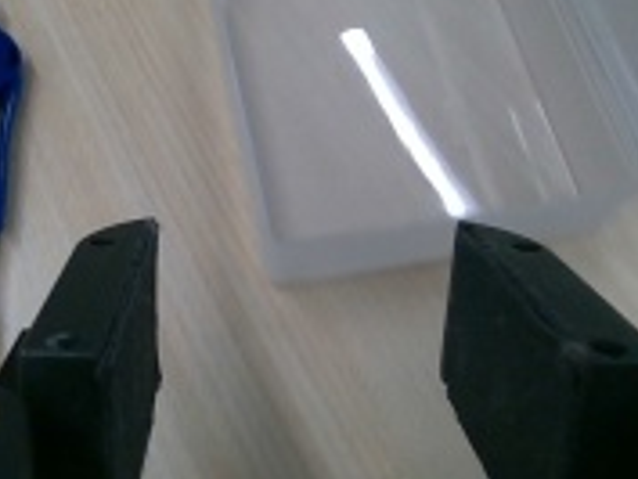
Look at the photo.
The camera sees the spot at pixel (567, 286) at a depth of 8.5 centimeters.
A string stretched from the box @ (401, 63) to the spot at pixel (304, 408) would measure 8.3 centimeters.
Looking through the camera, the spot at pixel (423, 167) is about 17.0 centimeters away.
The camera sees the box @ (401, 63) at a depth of 18.2 centimeters.
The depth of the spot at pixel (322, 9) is 18.6 centimeters.
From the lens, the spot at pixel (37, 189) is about 16.0 centimeters away.
